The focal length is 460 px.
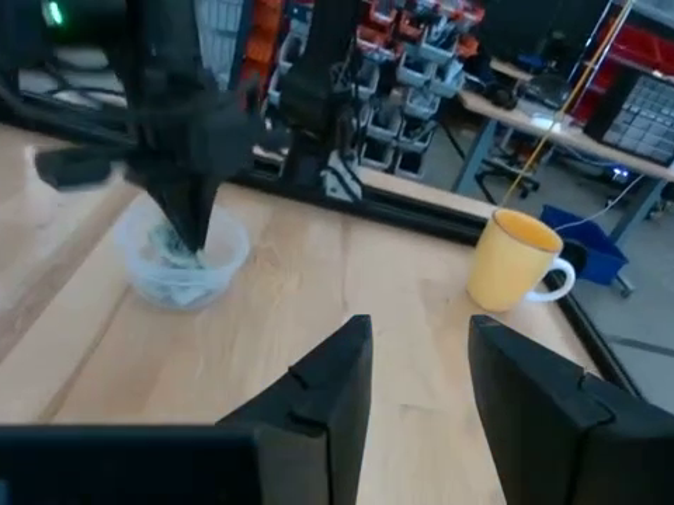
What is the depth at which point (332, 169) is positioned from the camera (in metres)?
0.599

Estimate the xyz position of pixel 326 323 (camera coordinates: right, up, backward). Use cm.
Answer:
(-0.9, -6.6, -42.9)

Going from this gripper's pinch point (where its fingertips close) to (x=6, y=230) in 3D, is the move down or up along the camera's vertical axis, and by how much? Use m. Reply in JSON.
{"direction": "up", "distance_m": 0.038}

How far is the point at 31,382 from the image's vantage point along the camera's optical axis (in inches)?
12.01

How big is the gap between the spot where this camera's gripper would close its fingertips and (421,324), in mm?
368

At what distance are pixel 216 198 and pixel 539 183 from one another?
11.901ft

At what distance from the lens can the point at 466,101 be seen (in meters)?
2.020

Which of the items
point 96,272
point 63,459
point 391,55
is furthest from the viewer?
point 391,55

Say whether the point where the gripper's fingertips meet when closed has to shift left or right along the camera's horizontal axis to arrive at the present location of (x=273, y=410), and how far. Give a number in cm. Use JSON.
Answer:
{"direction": "left", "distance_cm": 2.8}

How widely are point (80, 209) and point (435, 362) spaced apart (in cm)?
37.6

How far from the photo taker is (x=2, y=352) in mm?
318

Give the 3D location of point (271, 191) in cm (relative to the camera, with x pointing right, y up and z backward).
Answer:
(-8.3, 7.9, -59.8)

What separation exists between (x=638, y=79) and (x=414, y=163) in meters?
1.167

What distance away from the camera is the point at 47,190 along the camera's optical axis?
1.562 feet

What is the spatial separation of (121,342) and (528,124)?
2048 mm

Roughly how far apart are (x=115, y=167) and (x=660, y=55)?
15.883ft

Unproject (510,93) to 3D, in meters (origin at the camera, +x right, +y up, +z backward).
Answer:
(0.846, 0.777, -2.151)

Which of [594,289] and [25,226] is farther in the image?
[594,289]

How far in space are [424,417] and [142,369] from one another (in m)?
0.218

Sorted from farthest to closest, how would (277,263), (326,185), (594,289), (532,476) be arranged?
1. (594,289)
2. (326,185)
3. (277,263)
4. (532,476)

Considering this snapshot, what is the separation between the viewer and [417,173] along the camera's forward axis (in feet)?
7.436

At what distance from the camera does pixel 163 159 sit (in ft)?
1.077

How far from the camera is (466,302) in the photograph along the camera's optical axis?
521 millimetres

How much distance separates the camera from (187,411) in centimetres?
31.6

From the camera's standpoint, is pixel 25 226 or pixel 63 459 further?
pixel 25 226

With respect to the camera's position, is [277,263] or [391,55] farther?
[391,55]

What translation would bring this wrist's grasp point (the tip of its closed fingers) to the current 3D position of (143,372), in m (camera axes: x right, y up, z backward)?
(-0.156, -0.066, -0.226)
